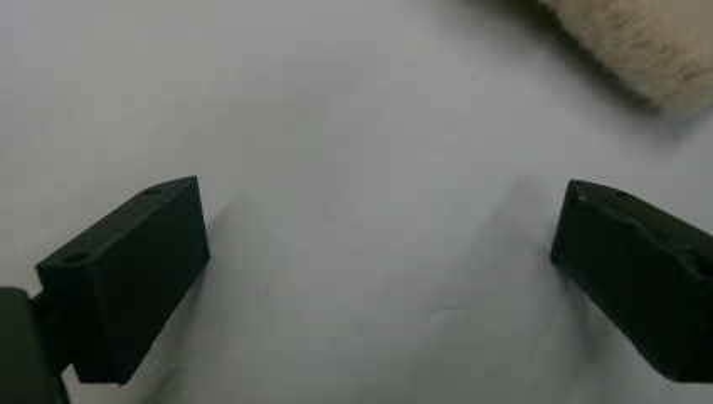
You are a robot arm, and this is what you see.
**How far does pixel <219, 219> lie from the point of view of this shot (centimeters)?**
9.9 centimeters.

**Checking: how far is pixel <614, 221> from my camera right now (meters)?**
0.069 meters.

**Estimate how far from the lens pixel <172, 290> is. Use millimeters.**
73 millimeters.

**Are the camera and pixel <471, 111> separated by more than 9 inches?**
No.

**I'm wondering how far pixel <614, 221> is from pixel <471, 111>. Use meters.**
0.059 meters.

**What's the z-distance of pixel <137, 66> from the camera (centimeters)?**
12.1 centimeters.

